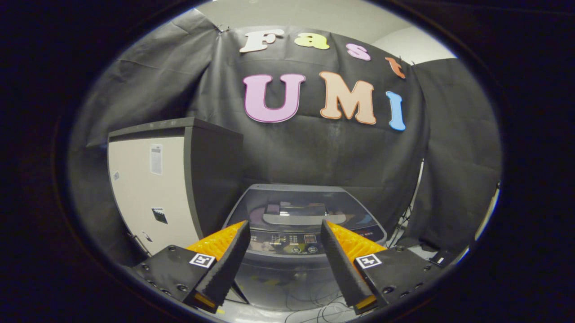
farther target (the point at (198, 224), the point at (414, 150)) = the point at (414, 150)
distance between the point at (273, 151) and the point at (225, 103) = 0.383 meters
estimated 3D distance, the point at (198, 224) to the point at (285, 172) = 0.517 meters
